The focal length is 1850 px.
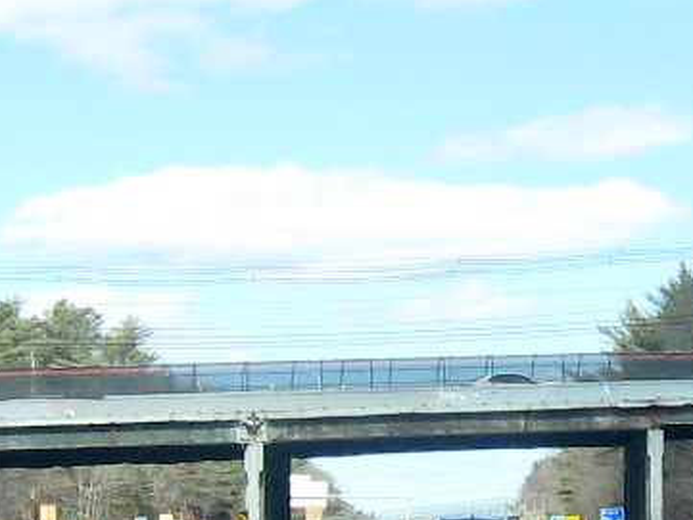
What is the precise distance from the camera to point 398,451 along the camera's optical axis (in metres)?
74.8

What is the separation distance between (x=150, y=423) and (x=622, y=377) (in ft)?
54.1

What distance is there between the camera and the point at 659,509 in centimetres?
6636

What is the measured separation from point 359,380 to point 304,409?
2185 millimetres

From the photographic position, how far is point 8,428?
62946 millimetres

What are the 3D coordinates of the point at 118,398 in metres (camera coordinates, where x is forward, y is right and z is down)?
(63.86, -7.86, 4.76)

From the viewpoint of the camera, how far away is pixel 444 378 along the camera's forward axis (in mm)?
63953

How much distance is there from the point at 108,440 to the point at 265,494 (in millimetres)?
6622

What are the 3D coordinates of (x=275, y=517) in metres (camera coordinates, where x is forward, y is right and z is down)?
(73.74, -2.82, 10.24)

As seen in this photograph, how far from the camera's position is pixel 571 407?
63.6 metres

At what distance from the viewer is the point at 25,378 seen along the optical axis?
62.8 m

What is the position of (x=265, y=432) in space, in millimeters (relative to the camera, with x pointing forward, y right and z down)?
(64911, -2822, 6057)

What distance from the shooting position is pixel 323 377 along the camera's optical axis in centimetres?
6448

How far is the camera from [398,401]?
63585mm

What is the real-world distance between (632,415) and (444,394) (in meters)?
6.66

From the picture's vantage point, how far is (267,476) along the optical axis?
230ft
